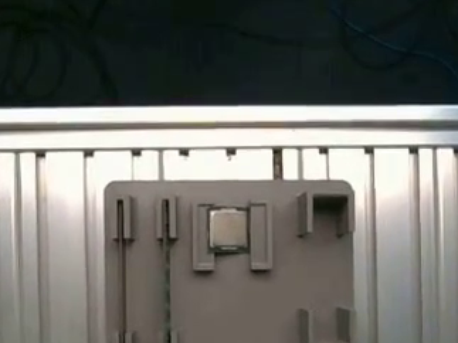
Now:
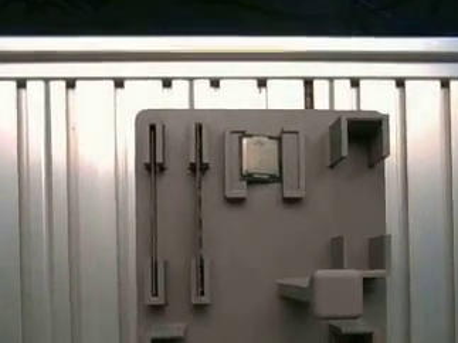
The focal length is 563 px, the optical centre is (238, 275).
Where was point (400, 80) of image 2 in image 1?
[369, 148]
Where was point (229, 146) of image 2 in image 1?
[196, 219]
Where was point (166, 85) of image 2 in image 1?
[136, 155]
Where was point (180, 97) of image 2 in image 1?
[150, 167]
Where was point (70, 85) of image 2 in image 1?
[40, 156]
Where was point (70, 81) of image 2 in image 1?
[40, 152]
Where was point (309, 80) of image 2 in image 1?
[278, 149]
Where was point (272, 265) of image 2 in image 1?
[241, 335]
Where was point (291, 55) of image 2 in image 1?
[260, 124]
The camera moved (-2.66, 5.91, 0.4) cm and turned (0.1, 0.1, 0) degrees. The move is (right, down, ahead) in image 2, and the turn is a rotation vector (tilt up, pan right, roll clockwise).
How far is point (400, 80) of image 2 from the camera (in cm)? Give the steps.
In image 1: (369, 148)
Lens distortion: small
Corrected for the turn = (369, 148) rotated by (-0.1, -0.1, 0) degrees = (368, 149)
Shift in y = 149 - 80 = 69 px
Pixels from centre = 149 - 275 = -126 px
Depth = (focal length × move down - pixels from centre × move ahead) / shift = (563 × 5.91 - (-126) × 0.4) / 69 = (3327.33 - (-50.4)) / 69 = 3377.73 / 69 = 49.0 cm
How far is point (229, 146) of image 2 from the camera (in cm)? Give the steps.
In image 1: (196, 219)
Lens distortion: small
Corrected for the turn = (196, 219) rotated by (-0.1, -0.1, 0) degrees = (195, 220)
Shift in y = 220 - 146 = 74 px
Pixels from centre = 220 - 275 = -55 px
Depth = (focal length × move down - pixels from centre × move ahead) / shift = (563 × 5.91 - (-55) × 0.4) / 74 = (3327.33 - (-22)) / 74 = 3349.33 / 74 = 45.3 cm
